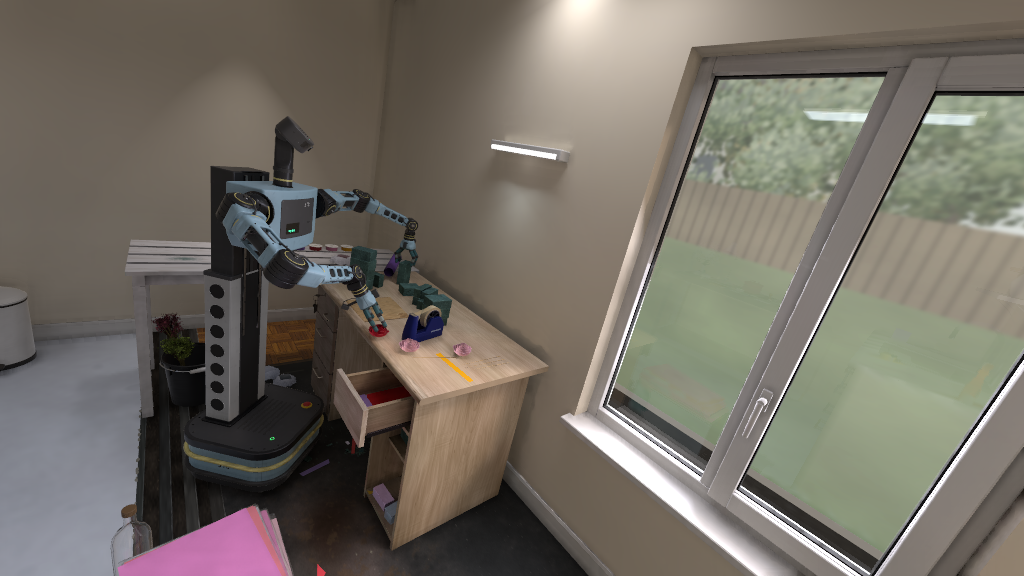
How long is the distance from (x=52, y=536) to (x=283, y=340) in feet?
4.993

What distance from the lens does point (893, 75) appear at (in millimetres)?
936

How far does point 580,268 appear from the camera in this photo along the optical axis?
156.1 centimetres

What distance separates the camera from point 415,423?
4.316ft

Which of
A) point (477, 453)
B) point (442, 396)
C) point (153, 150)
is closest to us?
point (442, 396)

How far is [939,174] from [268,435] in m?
3.523

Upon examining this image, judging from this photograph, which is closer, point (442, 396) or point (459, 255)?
point (442, 396)

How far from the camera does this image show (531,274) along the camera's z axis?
1.773 meters

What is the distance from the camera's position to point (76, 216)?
2088 mm

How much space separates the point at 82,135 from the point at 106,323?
1099 millimetres

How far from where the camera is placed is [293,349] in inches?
104.12

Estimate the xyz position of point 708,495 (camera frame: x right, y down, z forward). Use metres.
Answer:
(0.678, 0.716, 1.297)

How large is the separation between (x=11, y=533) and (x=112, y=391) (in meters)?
0.819

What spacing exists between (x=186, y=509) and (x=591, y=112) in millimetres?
2220

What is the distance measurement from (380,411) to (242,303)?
75.7cm

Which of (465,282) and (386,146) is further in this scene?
(386,146)

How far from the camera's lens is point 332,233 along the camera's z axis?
299.6 centimetres

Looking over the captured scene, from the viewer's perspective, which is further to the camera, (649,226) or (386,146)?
(386,146)

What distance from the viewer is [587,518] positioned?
1.578 meters

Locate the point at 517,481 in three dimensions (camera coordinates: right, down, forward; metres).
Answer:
(0.027, 0.965, 1.874)

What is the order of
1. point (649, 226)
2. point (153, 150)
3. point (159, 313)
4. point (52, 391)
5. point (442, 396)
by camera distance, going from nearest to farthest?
point (442, 396) → point (649, 226) → point (52, 391) → point (153, 150) → point (159, 313)

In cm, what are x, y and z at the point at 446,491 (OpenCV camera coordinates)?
(-27.4, 85.2, 157.4)

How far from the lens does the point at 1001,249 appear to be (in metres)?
1.846
